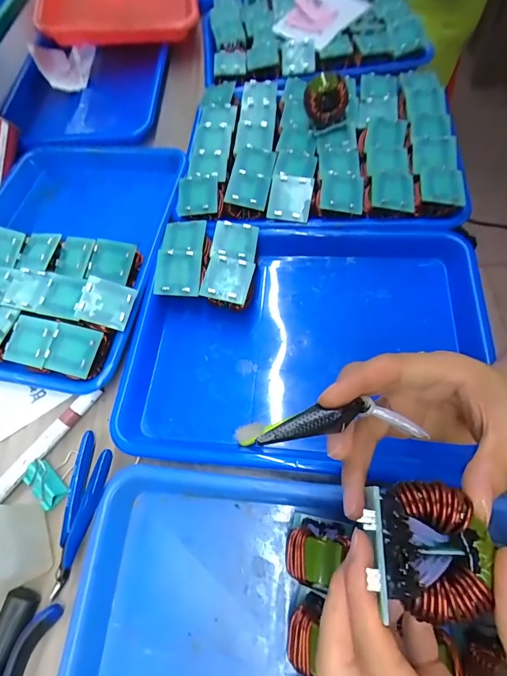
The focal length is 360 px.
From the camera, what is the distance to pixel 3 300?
0.365 metres

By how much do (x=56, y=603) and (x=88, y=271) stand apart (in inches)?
11.55

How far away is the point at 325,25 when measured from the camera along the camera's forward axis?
63.1cm

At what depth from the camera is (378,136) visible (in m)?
0.416

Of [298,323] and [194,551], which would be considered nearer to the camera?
[194,551]

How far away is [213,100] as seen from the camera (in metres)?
0.483

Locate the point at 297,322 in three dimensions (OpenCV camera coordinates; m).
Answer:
(0.045, -0.016, 0.369)

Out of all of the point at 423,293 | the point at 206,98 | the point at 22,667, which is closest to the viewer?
the point at 22,667

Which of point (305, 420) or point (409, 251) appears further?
point (409, 251)

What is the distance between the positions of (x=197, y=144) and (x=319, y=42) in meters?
0.466

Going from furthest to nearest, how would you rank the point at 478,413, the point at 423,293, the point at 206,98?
the point at 206,98
the point at 423,293
the point at 478,413

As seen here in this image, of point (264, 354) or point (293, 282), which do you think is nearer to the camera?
point (264, 354)

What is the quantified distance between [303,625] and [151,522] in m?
0.137

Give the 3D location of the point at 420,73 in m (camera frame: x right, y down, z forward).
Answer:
(0.229, -0.363, 0.488)

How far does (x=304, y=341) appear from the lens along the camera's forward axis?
359 millimetres

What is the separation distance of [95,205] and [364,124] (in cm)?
38.1

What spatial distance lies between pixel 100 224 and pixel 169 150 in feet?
0.488

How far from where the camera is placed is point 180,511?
29.5 cm

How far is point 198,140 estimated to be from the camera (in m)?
0.458

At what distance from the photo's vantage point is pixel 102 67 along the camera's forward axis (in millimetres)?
711

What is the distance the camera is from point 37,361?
325 millimetres

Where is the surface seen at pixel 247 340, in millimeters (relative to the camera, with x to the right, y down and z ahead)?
(-6, 3, 366)

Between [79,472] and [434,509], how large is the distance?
288 mm
